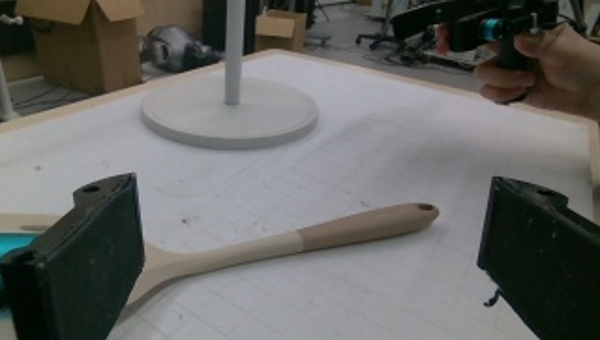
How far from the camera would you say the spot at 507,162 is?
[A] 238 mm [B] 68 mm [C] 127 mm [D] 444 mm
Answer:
D
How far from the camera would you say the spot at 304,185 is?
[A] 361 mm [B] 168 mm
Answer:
A
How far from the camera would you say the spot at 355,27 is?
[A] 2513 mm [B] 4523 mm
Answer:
B
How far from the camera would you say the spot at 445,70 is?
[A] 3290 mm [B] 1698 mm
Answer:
A
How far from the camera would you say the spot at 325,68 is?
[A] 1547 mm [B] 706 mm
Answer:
B
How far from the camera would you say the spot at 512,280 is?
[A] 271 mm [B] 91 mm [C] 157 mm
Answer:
B
